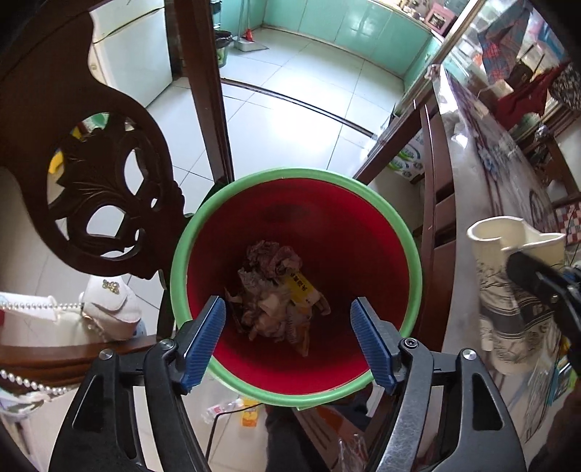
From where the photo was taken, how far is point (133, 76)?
29.57 inches

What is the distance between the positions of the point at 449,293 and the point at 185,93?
1.571 metres

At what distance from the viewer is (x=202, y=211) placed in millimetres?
195

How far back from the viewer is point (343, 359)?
237 millimetres

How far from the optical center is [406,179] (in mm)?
1156

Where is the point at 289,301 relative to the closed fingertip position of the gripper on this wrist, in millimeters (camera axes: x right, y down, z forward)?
(6, 71, 237)

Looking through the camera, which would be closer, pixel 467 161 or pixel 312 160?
pixel 467 161

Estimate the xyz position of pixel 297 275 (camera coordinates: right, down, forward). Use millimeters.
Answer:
(19, 62, 378)

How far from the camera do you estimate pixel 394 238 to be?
8.92 inches

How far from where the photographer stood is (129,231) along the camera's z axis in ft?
0.630

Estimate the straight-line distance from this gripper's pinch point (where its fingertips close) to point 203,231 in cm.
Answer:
11.1

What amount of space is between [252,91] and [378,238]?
1356 millimetres

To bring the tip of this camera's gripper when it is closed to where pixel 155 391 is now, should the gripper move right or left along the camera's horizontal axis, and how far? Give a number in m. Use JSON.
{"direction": "left", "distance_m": 0.040}

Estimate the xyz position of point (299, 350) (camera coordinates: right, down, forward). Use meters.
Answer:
(0.020, 0.176, 0.321)

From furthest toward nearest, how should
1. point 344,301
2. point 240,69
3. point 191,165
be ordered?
point 240,69 → point 191,165 → point 344,301

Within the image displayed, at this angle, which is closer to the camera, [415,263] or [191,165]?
[415,263]

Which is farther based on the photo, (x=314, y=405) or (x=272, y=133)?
(x=272, y=133)

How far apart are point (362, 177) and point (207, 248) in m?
0.793

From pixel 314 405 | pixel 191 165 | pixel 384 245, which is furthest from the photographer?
pixel 191 165

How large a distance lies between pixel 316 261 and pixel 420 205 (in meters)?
1.042

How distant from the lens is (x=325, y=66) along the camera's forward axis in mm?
1464

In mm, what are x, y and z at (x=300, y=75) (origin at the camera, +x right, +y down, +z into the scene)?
(105, -1215, 1334)

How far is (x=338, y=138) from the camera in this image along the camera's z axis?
1.158 m

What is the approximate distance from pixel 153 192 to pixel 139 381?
215 millimetres

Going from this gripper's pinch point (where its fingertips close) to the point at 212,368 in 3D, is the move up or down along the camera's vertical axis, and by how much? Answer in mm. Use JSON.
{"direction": "down", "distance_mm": 70}

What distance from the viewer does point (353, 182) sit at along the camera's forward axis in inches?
9.32

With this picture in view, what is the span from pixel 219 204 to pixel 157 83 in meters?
1.435
